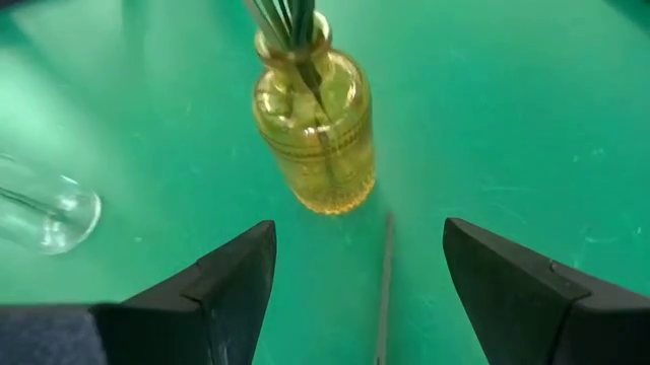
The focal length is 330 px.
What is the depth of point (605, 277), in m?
0.187
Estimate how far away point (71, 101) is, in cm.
34.6
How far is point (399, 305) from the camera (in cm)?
19.9
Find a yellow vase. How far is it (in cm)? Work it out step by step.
Position in the image: (315, 120)
Edge pixels: (262, 135), (369, 99)
Span in the image = √((369 - 262)² + (135 - 99)²) = 113 px
Physical span ≈ 5.6 cm
Distance from the camera = focal length · physical span / span in the image = 330 · 5.6 / 113 = 16.4 cm
